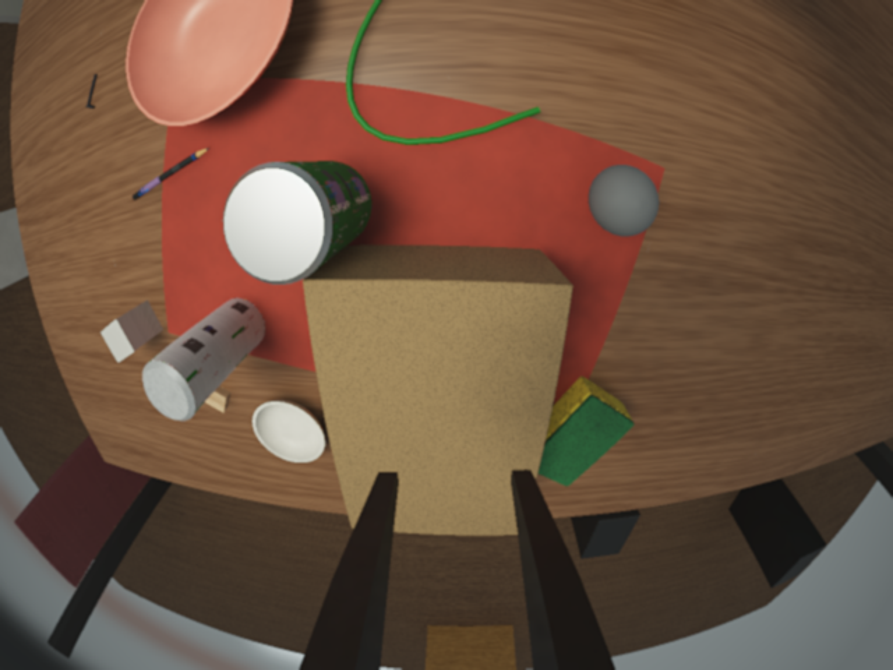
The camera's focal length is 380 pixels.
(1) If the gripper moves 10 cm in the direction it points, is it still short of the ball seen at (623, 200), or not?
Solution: Yes.
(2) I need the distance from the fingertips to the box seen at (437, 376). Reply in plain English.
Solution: The box seen at (437, 376) lies roughly 12.6 cm from the fingertips.
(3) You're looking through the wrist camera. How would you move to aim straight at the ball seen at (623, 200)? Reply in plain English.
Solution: The alignment correction needed for the ball seen at (623, 200) in the gripper's frame is 12.0 cm right and 8.8 cm up.
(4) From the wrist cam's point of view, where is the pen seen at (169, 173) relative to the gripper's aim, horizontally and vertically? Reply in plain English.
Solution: Getting the TCP in line with the pen seen at (169, 173) takes 26.9 cm left and 12.9 cm up.
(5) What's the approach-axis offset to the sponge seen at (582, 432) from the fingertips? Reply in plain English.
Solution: Ignoring sideways offset, the sponge seen at (582, 432) is ahead of the fingertips along the gripper's axis by 18.6 cm.
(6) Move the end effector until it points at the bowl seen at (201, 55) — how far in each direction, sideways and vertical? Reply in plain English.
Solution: For the TCP to aim directly at the bowl seen at (201, 55), the required in-plane correction is 22.7 cm left and 23.9 cm up.
